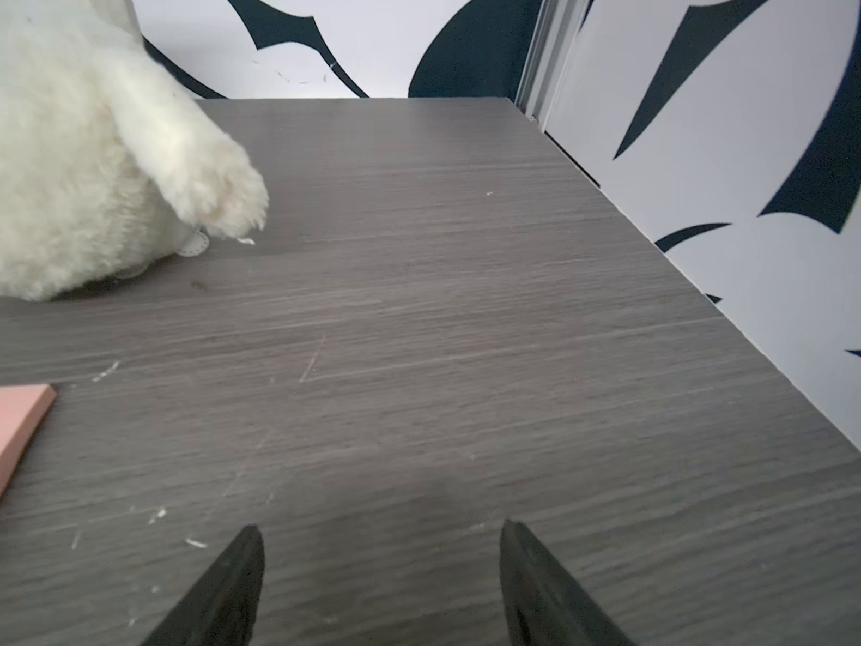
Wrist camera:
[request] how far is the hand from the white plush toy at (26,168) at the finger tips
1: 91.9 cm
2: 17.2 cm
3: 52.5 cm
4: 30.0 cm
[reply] 2
